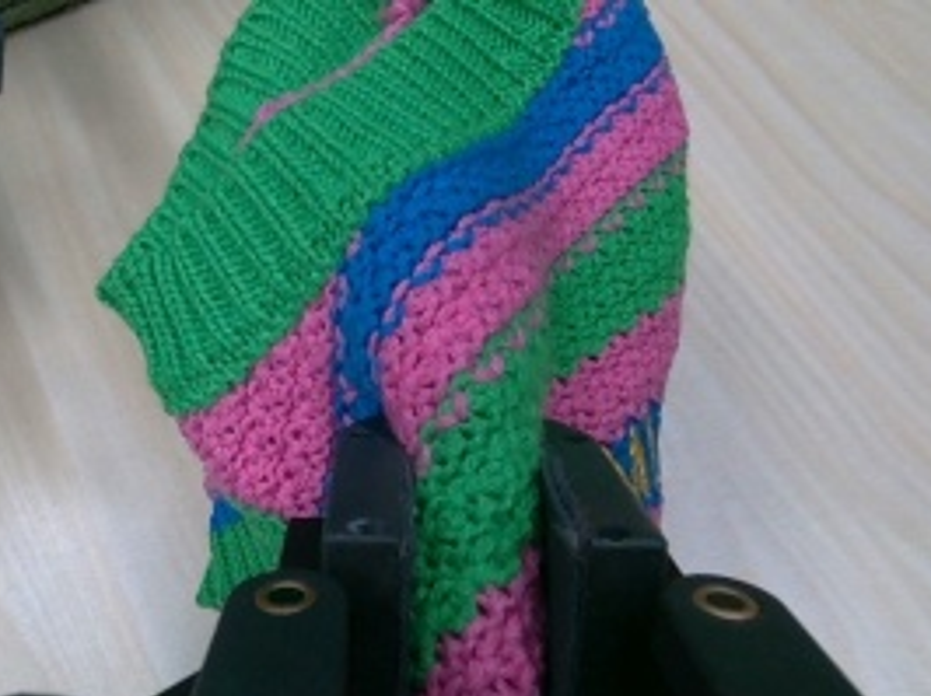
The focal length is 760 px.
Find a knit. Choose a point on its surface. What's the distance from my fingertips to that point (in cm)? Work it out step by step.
Where the fingertips would meet: pixel (444, 463), depth ≈ 11.2 cm
Knit: pixel (404, 257), depth ≈ 9.0 cm
Ahead = object depth - fingertip depth = 9.0 - 11.2 = -2.2 cm
Right of the fingertips ≈ -0.6 cm
Down from the fingertips ≈ -2.6 cm
Total distance = √(ahead² + right² + down²) = √((-2.2)² + (-0.6)² + (-2.6)²) = 3.5 cm
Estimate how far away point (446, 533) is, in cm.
8.3
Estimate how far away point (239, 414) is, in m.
0.106
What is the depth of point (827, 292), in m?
0.227
